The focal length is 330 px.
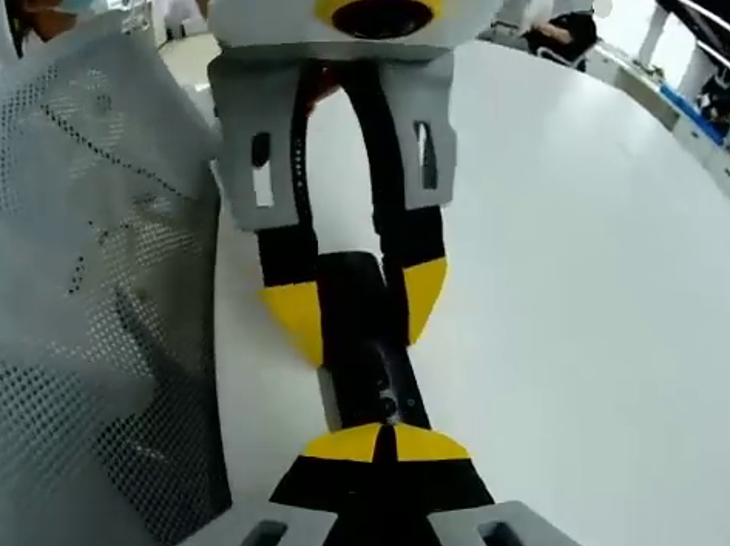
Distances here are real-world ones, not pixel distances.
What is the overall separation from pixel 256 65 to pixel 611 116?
0.723 m

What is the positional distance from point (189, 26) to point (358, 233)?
4.032 metres

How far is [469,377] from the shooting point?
15.6cm

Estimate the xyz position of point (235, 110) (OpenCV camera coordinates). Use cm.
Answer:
(-4.5, -5.5, 9.5)

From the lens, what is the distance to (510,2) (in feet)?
7.835

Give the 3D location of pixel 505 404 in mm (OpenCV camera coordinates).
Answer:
(72, 70, 149)

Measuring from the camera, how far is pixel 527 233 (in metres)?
0.222

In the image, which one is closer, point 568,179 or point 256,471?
point 256,471

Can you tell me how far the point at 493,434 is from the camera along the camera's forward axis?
0.139 meters

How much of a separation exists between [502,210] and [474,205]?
0.024 metres

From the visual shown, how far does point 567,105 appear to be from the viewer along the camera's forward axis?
0.429 meters

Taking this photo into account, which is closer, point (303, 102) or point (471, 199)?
point (303, 102)

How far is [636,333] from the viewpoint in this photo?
0.180 metres

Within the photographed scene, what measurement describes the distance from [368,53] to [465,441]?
6.66 inches

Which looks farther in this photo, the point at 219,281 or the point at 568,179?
the point at 568,179

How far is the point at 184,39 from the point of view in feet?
7.949

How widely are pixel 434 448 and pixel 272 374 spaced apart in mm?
89

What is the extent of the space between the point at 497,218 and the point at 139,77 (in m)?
0.280

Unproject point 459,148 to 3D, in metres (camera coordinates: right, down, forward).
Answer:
(0.086, -0.115, 0.277)

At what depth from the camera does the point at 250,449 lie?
123mm

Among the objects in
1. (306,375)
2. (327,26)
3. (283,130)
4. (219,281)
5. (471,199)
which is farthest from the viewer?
(471,199)

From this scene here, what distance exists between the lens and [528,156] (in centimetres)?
29.0

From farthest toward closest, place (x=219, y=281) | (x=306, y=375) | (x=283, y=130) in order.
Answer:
1. (x=219, y=281)
2. (x=306, y=375)
3. (x=283, y=130)
